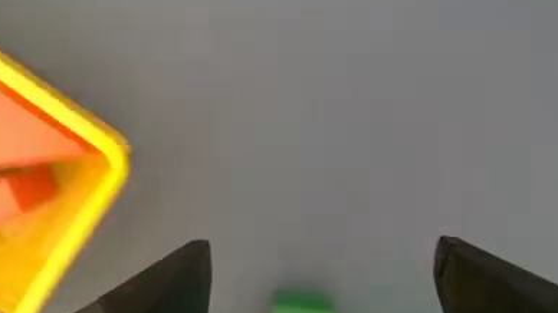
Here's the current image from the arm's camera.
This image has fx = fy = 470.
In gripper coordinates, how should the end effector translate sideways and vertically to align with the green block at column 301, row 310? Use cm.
Left: 0.2cm; down: 6.1cm.

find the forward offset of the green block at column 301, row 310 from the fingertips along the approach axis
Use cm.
Around 6.4cm.

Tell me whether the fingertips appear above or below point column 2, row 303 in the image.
Above.

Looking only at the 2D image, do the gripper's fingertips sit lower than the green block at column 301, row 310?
No.

